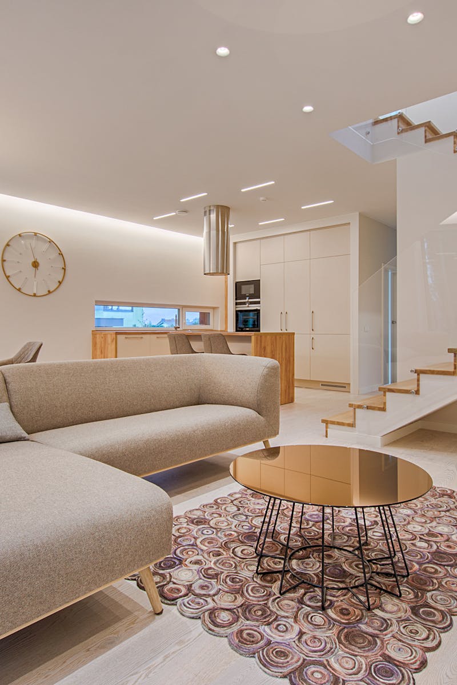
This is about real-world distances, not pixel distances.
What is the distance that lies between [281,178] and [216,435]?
11.6 ft

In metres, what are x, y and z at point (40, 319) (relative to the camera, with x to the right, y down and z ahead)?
(-2.58, -0.32, 6.13)

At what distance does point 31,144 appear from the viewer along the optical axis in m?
4.13

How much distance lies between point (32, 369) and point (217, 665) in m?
1.72

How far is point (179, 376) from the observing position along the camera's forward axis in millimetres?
3143

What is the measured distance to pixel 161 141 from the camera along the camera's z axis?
4094mm

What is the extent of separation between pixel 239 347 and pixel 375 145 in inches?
121

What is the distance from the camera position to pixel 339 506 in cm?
143

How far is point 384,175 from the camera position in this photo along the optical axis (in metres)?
5.02

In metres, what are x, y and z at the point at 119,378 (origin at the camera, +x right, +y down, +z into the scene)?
(-0.67, 0.22, 2.74)

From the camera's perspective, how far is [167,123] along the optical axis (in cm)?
375

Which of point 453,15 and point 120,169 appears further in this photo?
point 120,169

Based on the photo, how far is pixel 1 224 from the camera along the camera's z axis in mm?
5777

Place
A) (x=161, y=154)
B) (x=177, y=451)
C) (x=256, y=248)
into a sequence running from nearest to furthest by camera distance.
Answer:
(x=177, y=451) → (x=161, y=154) → (x=256, y=248)

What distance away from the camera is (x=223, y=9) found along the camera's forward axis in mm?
2422

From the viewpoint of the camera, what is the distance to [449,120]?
5.02m

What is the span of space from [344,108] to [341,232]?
3562 millimetres

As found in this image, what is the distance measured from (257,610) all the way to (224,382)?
1.80m

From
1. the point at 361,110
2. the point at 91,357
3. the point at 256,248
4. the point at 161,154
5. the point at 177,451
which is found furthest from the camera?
the point at 256,248

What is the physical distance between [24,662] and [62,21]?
9.85 feet

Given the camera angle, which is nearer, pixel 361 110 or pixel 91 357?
pixel 361 110

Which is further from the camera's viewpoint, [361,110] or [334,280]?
[334,280]

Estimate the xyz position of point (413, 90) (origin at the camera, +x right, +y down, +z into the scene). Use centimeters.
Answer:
(135, -184, 326)
